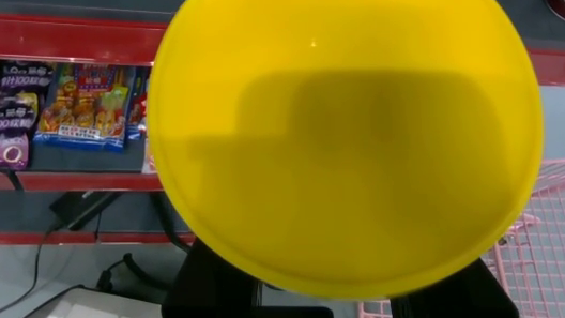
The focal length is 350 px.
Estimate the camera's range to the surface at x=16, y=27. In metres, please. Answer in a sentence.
From the viewpoint of this photo, the surface at x=16, y=27 is 0.309 m away.
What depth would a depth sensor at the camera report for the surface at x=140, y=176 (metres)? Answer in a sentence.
The photo places the surface at x=140, y=176 at a depth of 0.697 m.
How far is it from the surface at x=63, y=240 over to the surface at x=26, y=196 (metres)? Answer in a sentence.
The direct distance between the surface at x=63, y=240 and the surface at x=26, y=196 works out to 0.171 m.
